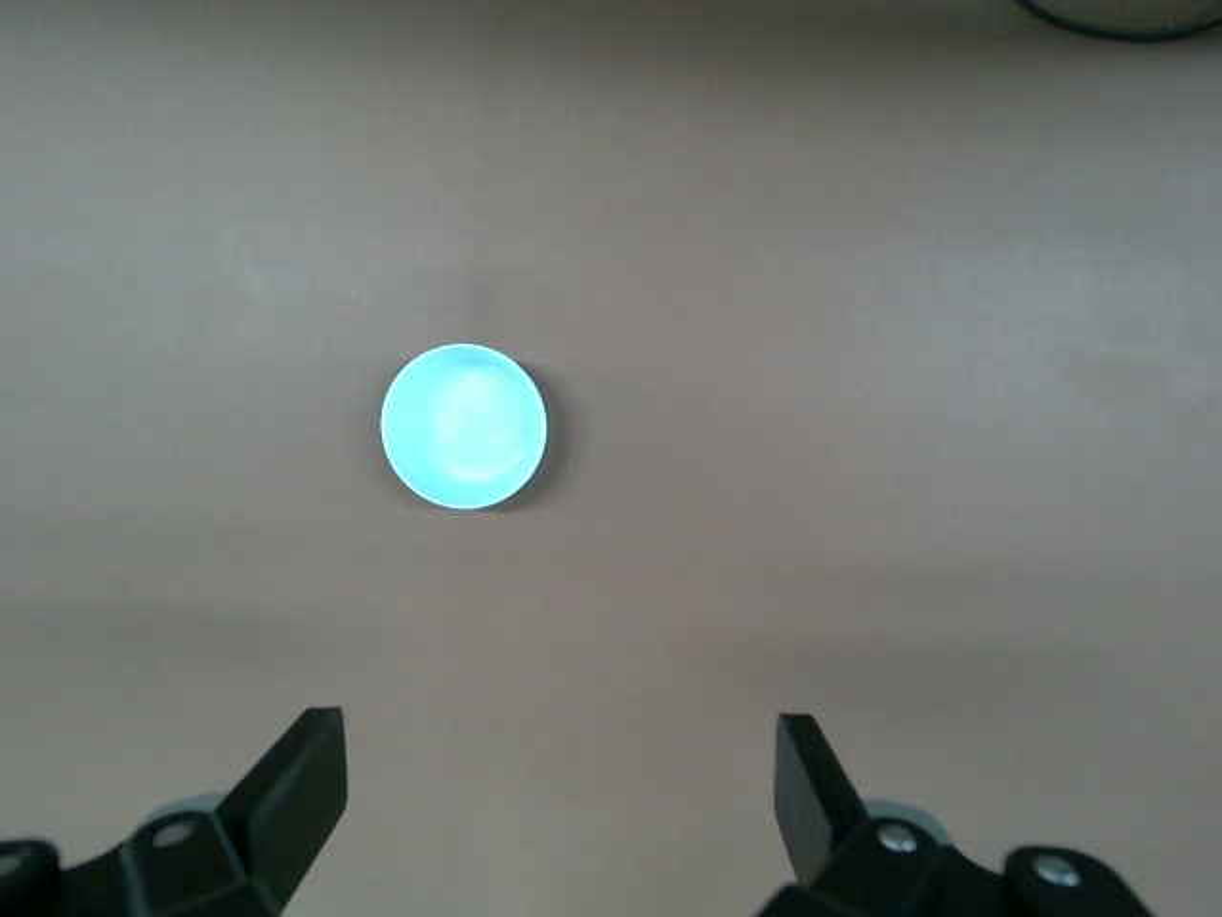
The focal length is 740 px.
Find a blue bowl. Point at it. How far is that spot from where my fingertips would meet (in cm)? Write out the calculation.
Where the fingertips would meet: pixel (567, 730), depth ≈ 16.4 cm
Blue bowl: pixel (464, 419), depth ≈ 57.2 cm
Ahead = object depth - fingertip depth = 57.2 - 16.4 = 40.8 cm
Right of the fingertips ≈ -10.6 cm
Down from the fingertips ≈ -9.2 cm
Total distance = √(ahead² + right² + down²) = √(40.8² + (-10.6)² + (-9.2)²) = 43.1 cm
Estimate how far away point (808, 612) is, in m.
0.59
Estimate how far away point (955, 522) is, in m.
0.58
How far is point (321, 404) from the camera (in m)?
0.58
